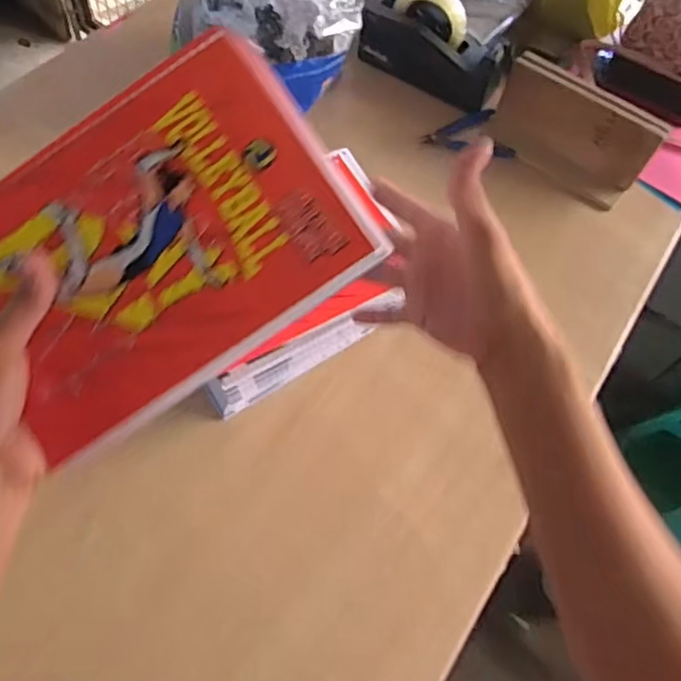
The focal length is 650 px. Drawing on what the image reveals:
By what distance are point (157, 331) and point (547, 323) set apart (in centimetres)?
20.9

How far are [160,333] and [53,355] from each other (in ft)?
0.19

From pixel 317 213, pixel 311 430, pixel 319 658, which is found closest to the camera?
pixel 317 213

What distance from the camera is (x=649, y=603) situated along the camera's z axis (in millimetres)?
360

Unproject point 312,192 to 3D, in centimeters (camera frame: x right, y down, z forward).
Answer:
(-1.4, -7.3, 30.4)

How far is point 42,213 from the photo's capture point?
0.32m

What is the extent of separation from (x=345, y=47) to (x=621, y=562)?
62.0 centimetres

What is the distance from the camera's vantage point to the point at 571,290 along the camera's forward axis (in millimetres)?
805

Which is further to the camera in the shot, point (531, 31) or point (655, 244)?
point (531, 31)

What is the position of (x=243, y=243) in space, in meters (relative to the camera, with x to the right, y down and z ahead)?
(-0.048, -0.049, 0.309)

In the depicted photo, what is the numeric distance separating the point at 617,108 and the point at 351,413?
49.7 cm

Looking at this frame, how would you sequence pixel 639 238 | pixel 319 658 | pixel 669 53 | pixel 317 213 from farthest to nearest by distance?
pixel 669 53 → pixel 639 238 → pixel 319 658 → pixel 317 213

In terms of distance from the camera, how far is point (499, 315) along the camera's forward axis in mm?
367

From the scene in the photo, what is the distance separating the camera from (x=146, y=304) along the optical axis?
31.8 centimetres

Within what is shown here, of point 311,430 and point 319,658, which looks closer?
point 319,658

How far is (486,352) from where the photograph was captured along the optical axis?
38.5 centimetres

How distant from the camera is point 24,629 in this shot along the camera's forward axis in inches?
22.92

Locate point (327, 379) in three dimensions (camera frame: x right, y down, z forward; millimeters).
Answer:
(-18, 34, 695)

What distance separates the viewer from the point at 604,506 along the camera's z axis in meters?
0.37

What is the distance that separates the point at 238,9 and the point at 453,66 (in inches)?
13.14

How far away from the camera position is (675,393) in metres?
1.54

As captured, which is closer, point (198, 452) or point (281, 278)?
point (281, 278)

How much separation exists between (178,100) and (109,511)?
17.46 inches
